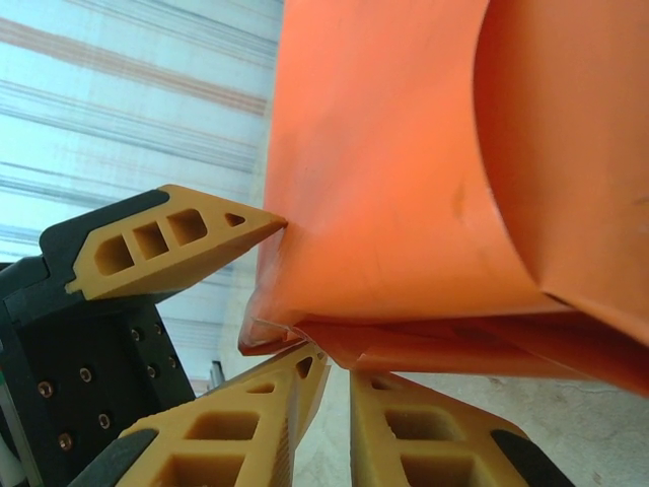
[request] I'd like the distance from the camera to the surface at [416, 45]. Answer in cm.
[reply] The camera is 6.7 cm from the surface at [416, 45].
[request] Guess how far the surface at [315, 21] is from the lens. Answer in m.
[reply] Its depth is about 0.146 m.
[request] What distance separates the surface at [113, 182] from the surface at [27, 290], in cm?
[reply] Best guess: 60.6 cm.
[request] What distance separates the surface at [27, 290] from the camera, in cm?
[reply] I'd say 11.5 cm.
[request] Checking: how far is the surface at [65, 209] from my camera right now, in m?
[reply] 0.632 m, roughly.
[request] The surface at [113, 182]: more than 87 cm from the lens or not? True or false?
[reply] False.
